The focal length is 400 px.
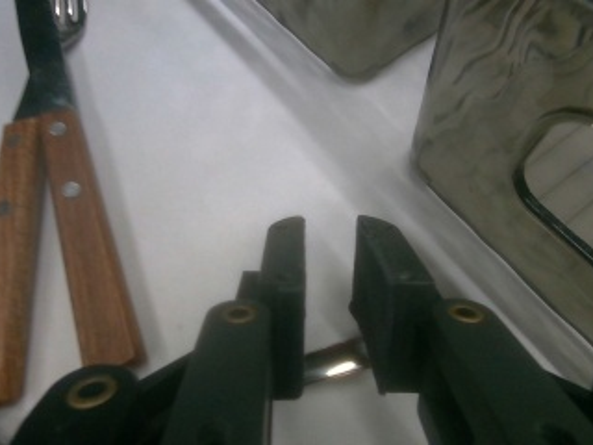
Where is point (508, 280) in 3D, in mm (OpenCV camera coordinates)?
(63, 17, 120)

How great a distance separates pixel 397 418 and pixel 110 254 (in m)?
0.097

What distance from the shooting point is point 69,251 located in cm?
12.4

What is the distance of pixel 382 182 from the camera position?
137 millimetres

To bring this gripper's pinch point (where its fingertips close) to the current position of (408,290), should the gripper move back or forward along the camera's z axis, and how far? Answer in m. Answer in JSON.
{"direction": "back", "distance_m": 0.041}

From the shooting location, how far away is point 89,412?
0.052 m

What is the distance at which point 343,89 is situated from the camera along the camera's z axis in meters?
0.154

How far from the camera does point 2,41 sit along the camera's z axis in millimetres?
183

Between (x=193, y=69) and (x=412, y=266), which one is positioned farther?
(x=193, y=69)

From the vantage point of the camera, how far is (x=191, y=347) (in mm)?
121

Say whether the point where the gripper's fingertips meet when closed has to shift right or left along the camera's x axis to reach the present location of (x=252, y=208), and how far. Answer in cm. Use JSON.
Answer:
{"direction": "left", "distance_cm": 2.3}

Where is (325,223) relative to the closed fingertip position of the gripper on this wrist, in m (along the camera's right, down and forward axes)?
(0.001, -0.006, 0.020)

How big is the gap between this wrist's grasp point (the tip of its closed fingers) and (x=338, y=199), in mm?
28

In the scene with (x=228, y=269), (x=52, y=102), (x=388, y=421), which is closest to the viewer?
(x=388, y=421)

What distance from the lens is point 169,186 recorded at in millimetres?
144

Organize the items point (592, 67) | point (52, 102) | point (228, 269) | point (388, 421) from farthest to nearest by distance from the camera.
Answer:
point (52, 102) → point (228, 269) → point (388, 421) → point (592, 67)

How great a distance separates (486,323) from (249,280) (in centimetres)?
4.6

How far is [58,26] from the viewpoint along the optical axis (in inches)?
6.87

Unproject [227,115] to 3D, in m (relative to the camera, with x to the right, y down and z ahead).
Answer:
(-0.027, -0.041, 0.154)

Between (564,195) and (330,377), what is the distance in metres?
0.092

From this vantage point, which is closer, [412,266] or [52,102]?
[412,266]

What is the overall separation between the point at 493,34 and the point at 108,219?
0.416 ft

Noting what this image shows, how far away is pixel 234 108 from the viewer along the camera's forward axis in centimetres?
15.5

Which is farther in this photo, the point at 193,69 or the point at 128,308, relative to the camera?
the point at 193,69

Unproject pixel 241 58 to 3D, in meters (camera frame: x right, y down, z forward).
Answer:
(-0.022, -0.067, 0.165)

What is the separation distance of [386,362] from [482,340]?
20mm

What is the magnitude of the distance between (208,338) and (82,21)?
0.184m
